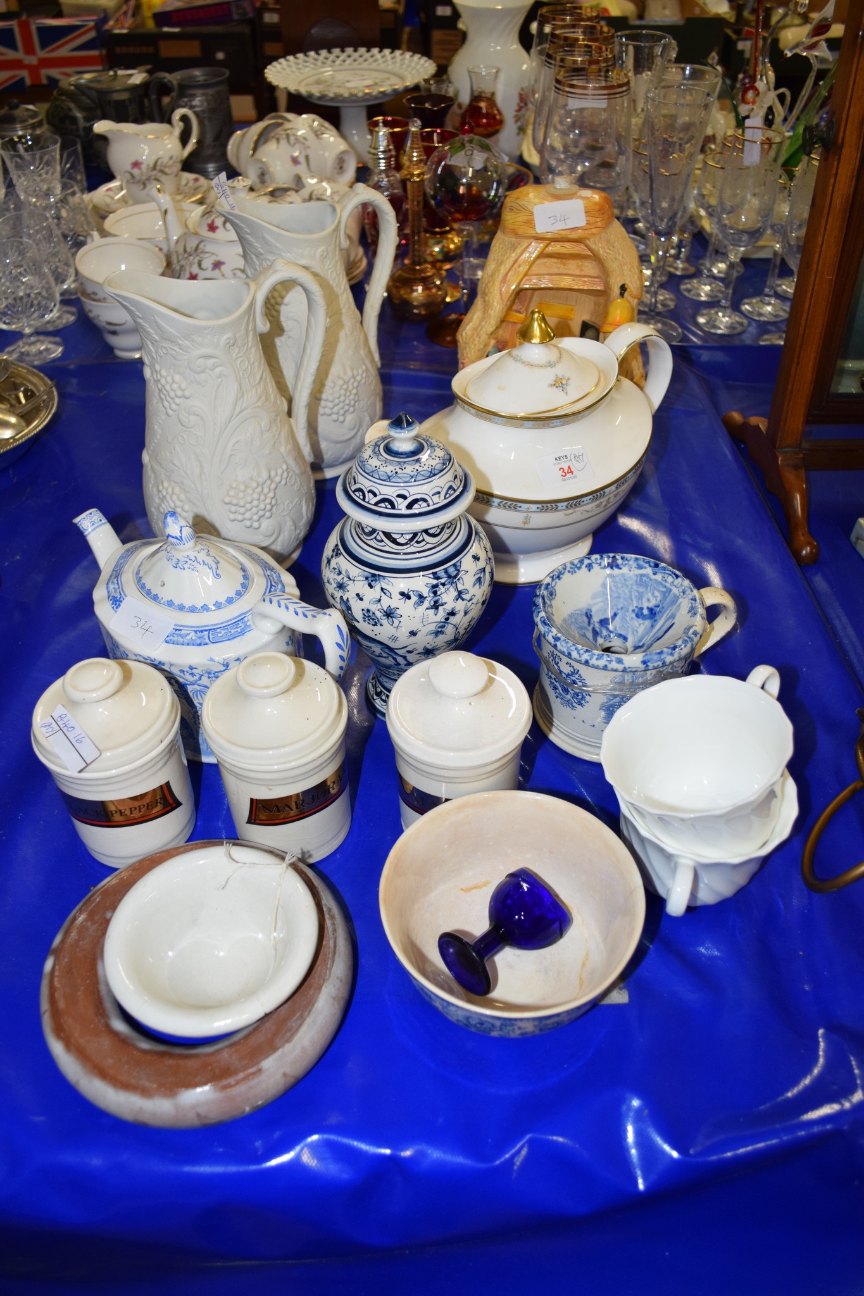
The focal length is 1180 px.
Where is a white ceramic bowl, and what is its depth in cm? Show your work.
Position in the image: (466, 883)
Edges: (383, 867), (635, 945)
Size in the image = √((635 − 383)² + (945 − 867)²) = 264 px
Real size ≈ 16.8 cm
Distance from the camera = focal length × real size ÷ size in the image = 1180 × 16.8 ÷ 264 = 75.1 cm
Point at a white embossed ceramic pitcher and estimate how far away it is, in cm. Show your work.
Position in the image: (225, 407)
Edges: (199, 280), (250, 542)
Size in the image = √((250 − 199)² + (542 − 280)²) = 267 px
Real size ≈ 20.2 cm
Distance from the camera = focal length × real size ÷ size in the image = 1180 × 20.2 ÷ 267 = 89.3 cm
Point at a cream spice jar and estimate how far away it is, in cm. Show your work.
Position in the image: (117, 759)
Edges: (86, 660), (148, 854)
Size in the image = √((148 − 86)² + (854 − 660)²) = 204 px
Real size ≈ 13.2 cm
Distance from the camera = focal length × real size ÷ size in the image = 1180 × 13.2 ÷ 204 = 76.4 cm
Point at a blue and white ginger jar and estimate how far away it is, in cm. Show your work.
Position in the image: (407, 554)
Edges: (381, 714), (404, 414)
Size in the image = √((404 − 381)² + (714 − 414)²) = 301 px
Real size ≈ 21.0 cm
Distance from the camera = focal length × real size ÷ size in the image = 1180 × 21.0 ÷ 301 = 82.3 cm
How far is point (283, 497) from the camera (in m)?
0.945
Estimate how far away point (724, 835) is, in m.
0.737
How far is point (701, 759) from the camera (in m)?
0.832
